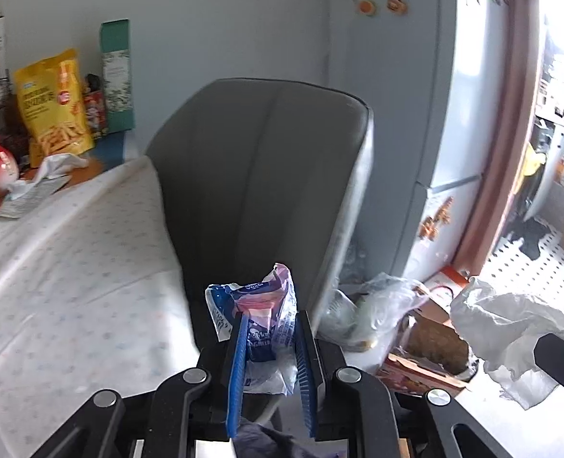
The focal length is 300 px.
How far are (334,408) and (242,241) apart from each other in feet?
1.435

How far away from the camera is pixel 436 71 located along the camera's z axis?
66.1 centimetres

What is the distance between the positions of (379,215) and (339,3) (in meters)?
0.816

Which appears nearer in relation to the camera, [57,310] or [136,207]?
[57,310]

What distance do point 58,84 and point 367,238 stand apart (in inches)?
45.49

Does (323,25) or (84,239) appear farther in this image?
(323,25)

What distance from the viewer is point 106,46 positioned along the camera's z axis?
0.629 metres

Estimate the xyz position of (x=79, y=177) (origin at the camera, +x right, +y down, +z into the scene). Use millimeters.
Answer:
(-419, -114, 506)

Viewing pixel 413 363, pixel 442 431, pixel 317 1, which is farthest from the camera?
pixel 317 1

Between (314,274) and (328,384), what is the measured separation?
219 millimetres

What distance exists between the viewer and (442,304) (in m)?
1.062

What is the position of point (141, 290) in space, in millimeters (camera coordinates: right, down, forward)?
(-140, 60, 268)

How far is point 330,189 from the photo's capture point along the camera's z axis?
306 millimetres

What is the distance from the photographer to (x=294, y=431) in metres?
0.752

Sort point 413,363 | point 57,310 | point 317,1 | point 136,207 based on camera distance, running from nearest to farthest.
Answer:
1. point 57,310
2. point 136,207
3. point 413,363
4. point 317,1

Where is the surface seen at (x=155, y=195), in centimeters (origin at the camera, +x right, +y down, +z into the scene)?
(-20.0, -5.5, 44.0)

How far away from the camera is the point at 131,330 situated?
0.744 feet

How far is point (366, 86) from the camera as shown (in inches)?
35.72

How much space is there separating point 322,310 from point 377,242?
841 millimetres

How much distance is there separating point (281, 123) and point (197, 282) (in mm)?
359

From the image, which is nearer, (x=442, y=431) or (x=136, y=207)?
(x=442, y=431)

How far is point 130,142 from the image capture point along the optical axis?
0.678 m

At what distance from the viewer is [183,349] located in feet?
0.737
